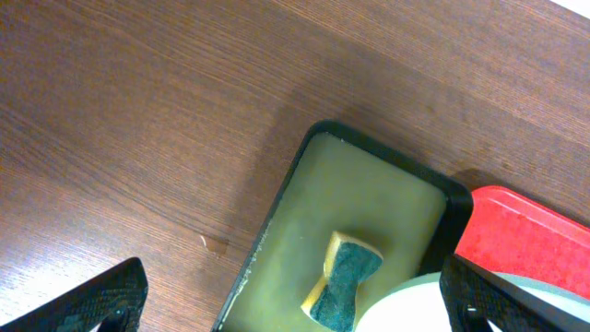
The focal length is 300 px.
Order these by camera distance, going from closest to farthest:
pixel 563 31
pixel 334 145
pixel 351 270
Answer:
pixel 351 270, pixel 334 145, pixel 563 31

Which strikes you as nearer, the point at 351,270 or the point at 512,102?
the point at 351,270

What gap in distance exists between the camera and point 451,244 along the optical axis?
0.307 meters

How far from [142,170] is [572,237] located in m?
0.496

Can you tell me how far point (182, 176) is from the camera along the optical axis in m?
0.320

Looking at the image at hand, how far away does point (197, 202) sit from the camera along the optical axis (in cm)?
32.1

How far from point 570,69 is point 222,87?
41.0 cm

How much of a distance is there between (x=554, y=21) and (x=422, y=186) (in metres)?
0.258

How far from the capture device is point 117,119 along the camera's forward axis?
317 millimetres

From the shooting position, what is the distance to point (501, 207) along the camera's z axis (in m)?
0.342

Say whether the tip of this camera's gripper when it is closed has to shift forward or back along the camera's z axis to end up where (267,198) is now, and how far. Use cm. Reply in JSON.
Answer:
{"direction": "forward", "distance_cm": 23.1}

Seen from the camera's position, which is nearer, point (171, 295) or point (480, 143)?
point (171, 295)

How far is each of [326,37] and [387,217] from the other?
212 mm

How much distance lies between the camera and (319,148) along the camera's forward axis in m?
0.326

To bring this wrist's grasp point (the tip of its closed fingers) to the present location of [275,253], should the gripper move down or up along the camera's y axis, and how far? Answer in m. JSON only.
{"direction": "down", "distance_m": 0.059}

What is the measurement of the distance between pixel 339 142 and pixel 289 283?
162 millimetres

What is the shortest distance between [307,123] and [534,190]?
0.279 metres

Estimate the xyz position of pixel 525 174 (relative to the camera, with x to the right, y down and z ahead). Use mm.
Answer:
(270, 9, 348)

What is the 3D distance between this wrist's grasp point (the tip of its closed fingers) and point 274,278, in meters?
0.243

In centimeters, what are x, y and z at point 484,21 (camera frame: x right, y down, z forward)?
(22.1, -17.1, 34.8)

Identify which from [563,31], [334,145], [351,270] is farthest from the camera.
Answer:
[563,31]

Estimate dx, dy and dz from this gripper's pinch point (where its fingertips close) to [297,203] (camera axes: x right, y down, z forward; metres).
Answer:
(0.002, 0.006, 0.229)

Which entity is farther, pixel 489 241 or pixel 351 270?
pixel 489 241

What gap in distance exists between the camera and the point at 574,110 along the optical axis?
0.354 m

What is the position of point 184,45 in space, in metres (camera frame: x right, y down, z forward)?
(-0.121, -0.132, 0.323)

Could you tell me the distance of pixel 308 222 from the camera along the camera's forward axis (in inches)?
12.80

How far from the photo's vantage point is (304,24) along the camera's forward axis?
13.11 inches
